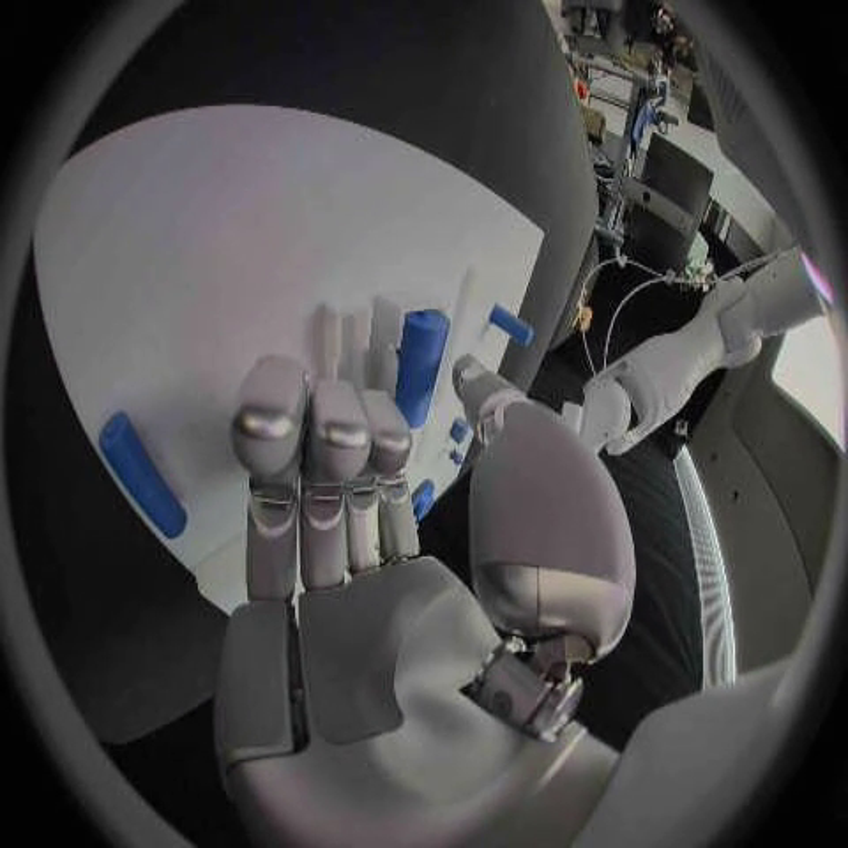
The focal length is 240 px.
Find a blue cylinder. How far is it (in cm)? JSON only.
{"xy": [424, 331], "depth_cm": 11.8}
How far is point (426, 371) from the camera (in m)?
0.133
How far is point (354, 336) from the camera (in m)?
0.120
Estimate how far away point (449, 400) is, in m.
0.249
